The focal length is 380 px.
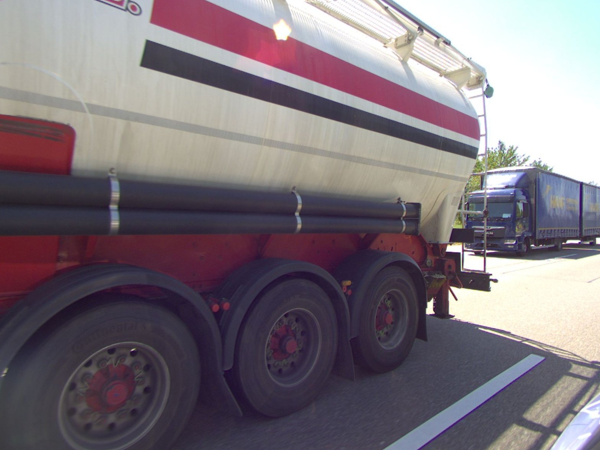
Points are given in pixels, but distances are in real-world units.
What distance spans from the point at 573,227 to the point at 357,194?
75.8 feet

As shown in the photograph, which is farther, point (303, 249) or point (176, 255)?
point (303, 249)

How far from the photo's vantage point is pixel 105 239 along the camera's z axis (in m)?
2.51

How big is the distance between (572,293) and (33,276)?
30.4 ft

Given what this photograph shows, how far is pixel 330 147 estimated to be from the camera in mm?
3210

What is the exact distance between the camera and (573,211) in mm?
21682

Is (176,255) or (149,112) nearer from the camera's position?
(149,112)

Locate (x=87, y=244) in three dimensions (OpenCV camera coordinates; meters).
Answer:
(-1.39, 0.12, 2.46)

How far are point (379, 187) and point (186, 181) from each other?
2136mm

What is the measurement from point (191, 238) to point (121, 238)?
58cm

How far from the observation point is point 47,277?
2119 millimetres

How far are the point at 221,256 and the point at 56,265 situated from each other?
46.0 inches

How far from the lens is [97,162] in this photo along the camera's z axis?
2.21 m

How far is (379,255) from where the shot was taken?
4.12 m

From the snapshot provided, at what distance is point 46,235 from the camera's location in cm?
218

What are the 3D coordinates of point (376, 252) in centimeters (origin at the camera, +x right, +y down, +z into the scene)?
(83, 29, 419)

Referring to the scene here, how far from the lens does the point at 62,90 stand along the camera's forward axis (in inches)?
73.0

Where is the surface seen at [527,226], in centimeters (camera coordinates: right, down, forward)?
(1014, 6, 1727)

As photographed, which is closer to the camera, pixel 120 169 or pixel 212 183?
pixel 120 169

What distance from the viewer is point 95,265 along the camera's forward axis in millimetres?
2470

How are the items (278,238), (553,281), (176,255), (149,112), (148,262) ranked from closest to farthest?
(149,112)
(148,262)
(176,255)
(278,238)
(553,281)

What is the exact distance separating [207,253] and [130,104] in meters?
1.31

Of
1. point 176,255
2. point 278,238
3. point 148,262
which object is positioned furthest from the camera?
point 278,238
